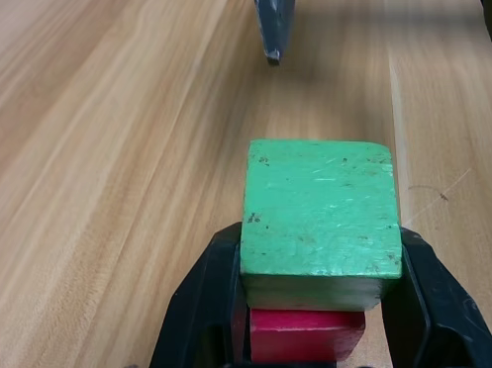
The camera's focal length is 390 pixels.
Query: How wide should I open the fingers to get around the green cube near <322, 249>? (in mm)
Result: To grasp the green cube near <322, 249>, the gripper must open about 37 mm.
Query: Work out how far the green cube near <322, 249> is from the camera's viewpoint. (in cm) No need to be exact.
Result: The green cube near <322, 249> lies at roughly 9 cm from the camera.
